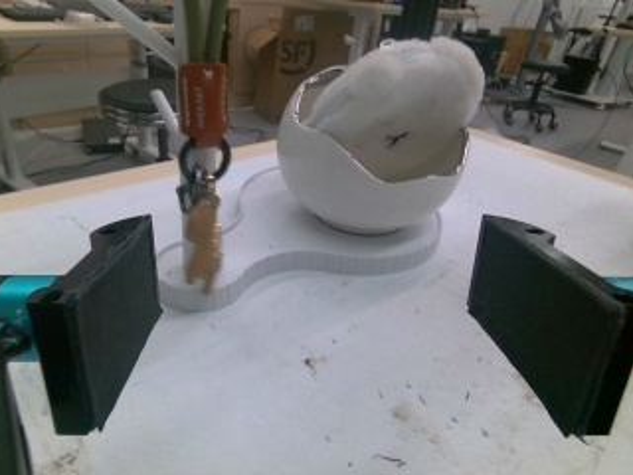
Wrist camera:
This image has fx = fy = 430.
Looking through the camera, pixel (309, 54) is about 246 centimetres away.
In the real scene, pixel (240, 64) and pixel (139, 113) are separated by 181 centimetres, point to point.
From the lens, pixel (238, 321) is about 25 centimetres away.
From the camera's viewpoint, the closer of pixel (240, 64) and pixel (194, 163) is pixel (194, 163).
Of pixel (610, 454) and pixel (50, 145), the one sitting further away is pixel (50, 145).
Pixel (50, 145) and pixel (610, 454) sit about 232 centimetres from each other.
